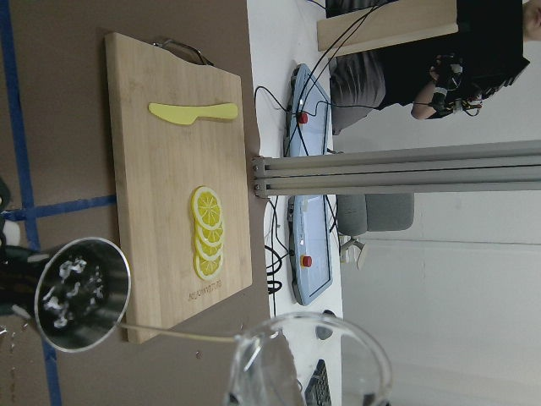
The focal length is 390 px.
farther object (pixel x=102, y=20 | pixel x=428, y=271): pixel x=428, y=271
pixel x=96, y=122 camera range (cm): 39.9
pixel x=506, y=278 depth beyond pixel x=143, y=341 (cm): 180.7
Euclidean pixel x=469, y=315–pixel x=428, y=271 (cm): 33.7
Distance (pixel x=96, y=122, pixel x=506, y=278) (cm): 244.3
pixel x=469, y=315 distance from lens (cm): 235.9
pixel x=495, y=145 distance from lens (cm): 49.5
